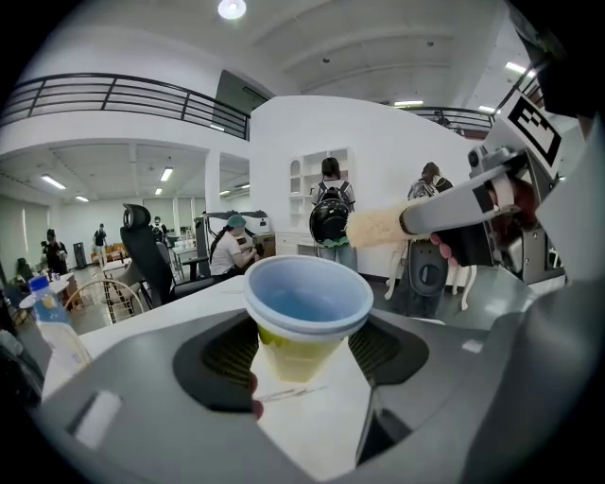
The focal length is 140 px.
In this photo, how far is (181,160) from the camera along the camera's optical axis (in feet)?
8.33

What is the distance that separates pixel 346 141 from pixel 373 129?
42.8cm

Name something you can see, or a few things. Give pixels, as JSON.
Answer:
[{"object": "cup", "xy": [307, 301]}]

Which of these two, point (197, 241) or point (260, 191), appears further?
point (260, 191)

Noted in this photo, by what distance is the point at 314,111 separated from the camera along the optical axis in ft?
6.43

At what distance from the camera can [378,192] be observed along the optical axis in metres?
1.72

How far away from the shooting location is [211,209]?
2.41m

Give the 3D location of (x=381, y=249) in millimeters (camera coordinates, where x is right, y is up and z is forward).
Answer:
(1113, -140, 1802)

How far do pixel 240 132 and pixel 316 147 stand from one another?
212.8 centimetres

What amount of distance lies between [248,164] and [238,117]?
1.20 metres

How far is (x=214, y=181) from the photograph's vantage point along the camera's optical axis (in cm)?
237.0

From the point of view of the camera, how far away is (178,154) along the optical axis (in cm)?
226.5

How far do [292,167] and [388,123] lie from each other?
5.114 feet

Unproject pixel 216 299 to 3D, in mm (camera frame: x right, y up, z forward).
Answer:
(-256, -186, 383)

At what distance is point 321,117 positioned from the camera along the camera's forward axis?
1919 mm

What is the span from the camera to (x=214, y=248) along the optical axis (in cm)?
138.4

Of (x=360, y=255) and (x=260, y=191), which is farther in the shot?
(x=260, y=191)
